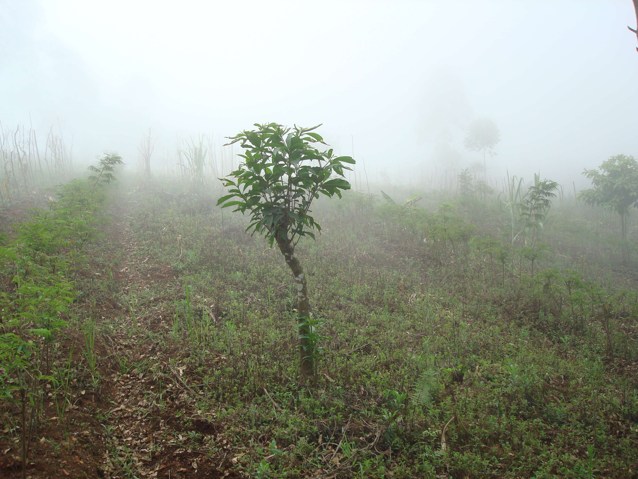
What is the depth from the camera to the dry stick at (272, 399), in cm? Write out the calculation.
Edges: (262, 388), (281, 411)
True span across the view: about 33.9 cm
Apparent span = sqrt((281 - 262)^2 + (411 - 388)^2) = 30 px
Focal length: about 290 px
Depth = focal length * true span / apparent span = 290 * 33.9 / 30 = 327.7 cm
